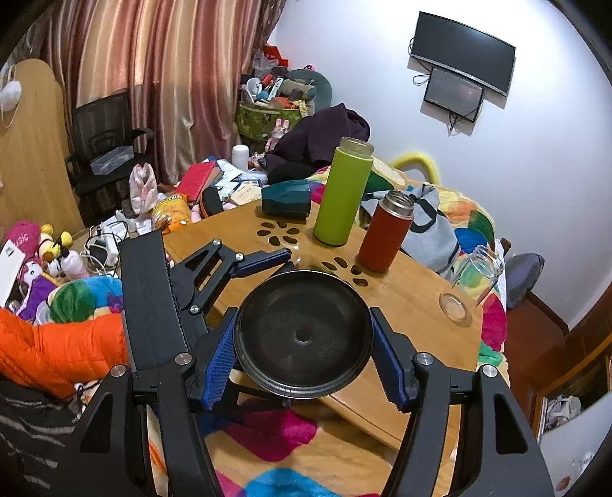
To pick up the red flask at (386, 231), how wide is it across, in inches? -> 2.3 inches
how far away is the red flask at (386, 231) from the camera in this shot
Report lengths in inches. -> 13.2 inches
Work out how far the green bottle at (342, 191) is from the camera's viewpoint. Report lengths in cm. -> 35.4 centimetres
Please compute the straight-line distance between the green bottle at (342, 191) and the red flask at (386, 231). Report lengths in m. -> 0.092 metres
